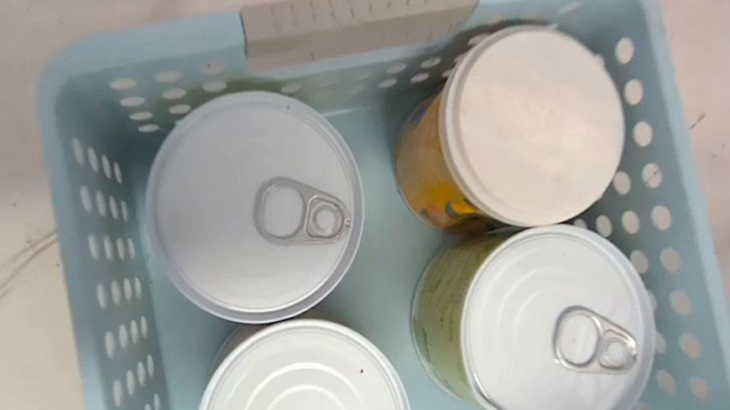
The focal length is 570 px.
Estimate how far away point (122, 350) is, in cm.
19.4
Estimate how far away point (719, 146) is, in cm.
29.1
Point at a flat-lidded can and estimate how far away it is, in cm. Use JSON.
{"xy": [538, 123], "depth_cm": 19.6}
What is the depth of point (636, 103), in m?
0.21
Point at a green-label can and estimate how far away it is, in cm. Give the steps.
Location: (559, 331)
Edge pixels: (485, 409), (594, 234)
Size in the image = sqrt((594 - 485)^2 + (409 - 234)^2) = 206 px
True size: about 7.3 cm
Distance from the camera = focal length * true size / size in the image = 570 * 7.3 / 206 = 20.2 cm
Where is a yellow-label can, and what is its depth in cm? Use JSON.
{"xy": [254, 205], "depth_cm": 19.7}
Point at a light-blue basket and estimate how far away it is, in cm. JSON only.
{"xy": [122, 335], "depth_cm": 19.8}
